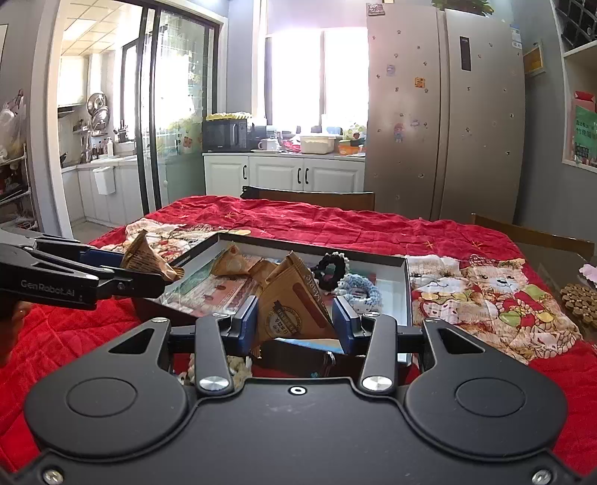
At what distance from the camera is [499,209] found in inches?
48.57

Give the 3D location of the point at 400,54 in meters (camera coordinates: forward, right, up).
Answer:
(1.161, 0.544, 0.944)

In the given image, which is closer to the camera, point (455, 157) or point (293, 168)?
point (455, 157)

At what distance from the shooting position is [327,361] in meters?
0.22

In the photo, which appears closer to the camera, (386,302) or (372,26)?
(386,302)

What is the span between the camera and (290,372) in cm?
24.1

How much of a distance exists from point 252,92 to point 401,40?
1.50m

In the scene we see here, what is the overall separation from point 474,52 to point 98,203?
12.394 ft

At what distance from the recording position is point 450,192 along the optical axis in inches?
51.85

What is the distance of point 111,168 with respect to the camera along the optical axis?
2.44 meters

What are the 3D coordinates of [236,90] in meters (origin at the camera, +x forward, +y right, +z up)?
(2.301, -0.560, 1.347)

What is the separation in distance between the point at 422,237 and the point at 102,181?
306.5 centimetres

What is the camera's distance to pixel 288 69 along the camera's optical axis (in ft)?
7.19

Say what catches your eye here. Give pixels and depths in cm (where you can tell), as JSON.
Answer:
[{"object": "blue-white scrunchie", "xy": [358, 293]}, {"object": "black scrunchie", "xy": [330, 268], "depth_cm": 41.0}, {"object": "similar brown packet", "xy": [294, 298], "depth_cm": 12.9}]

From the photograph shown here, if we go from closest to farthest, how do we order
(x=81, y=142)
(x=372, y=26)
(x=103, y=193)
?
(x=372, y=26) → (x=103, y=193) → (x=81, y=142)

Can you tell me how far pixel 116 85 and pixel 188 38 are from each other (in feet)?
6.30

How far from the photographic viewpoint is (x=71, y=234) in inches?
47.13

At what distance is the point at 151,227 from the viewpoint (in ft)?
1.99
